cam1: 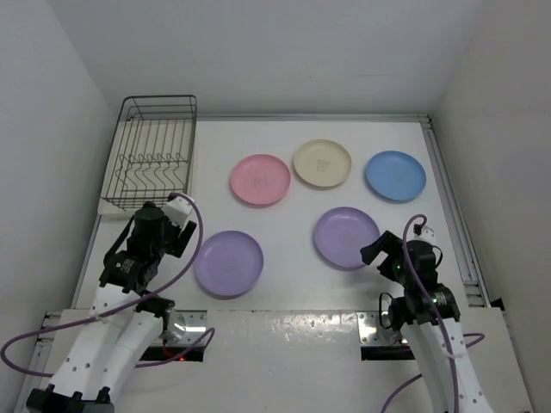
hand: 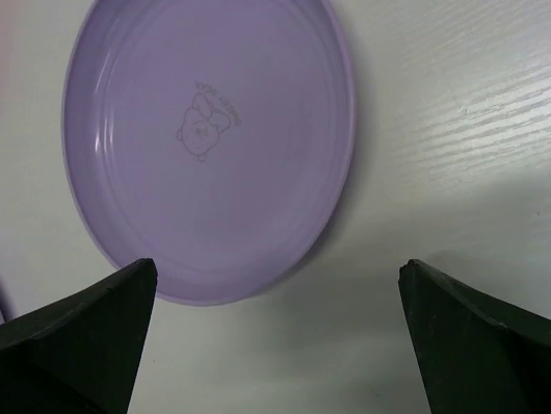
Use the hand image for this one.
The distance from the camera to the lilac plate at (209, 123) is 23.7 cm.
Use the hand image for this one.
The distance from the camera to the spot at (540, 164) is 16.0 cm.
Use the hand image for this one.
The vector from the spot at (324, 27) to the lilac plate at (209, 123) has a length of 8.4 cm.
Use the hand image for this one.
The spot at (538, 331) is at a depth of 7.9 cm.
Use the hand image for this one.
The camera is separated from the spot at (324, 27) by 19.3 cm.
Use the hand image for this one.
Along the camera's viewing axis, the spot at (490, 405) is 8.5 cm out.
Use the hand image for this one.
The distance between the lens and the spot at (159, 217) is 26.2 cm.
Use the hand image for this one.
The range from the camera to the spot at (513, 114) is 16.3 cm.
